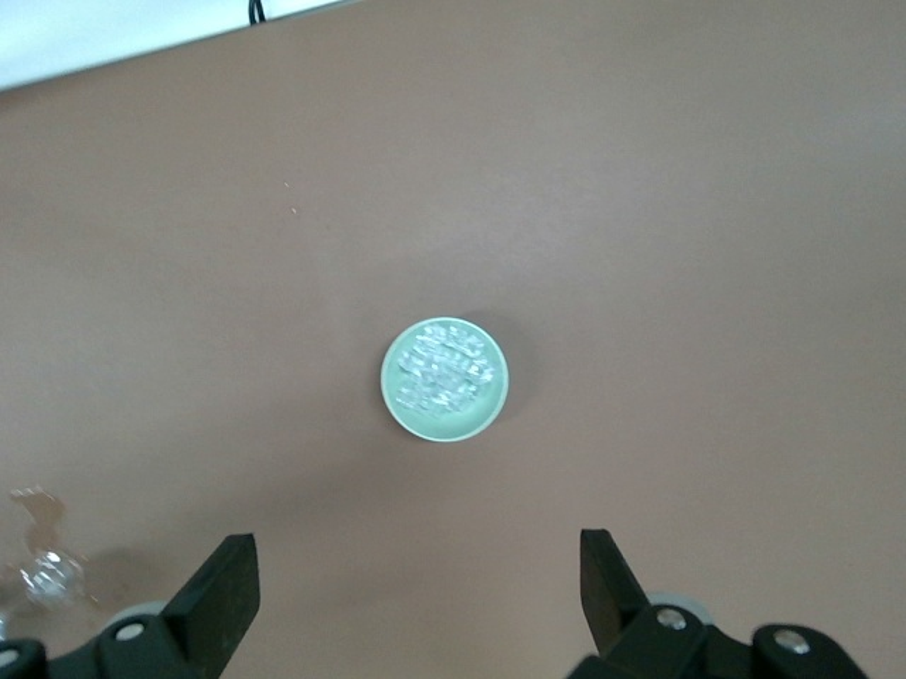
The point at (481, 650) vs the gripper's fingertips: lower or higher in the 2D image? lower
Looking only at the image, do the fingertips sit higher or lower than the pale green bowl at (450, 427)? lower
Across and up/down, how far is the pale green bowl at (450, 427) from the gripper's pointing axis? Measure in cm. right 0.9 centimeters, then down 8.8 centimeters
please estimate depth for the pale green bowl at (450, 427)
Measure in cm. 61.2 centimeters
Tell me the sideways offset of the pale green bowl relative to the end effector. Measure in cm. right 0.9 centimeters
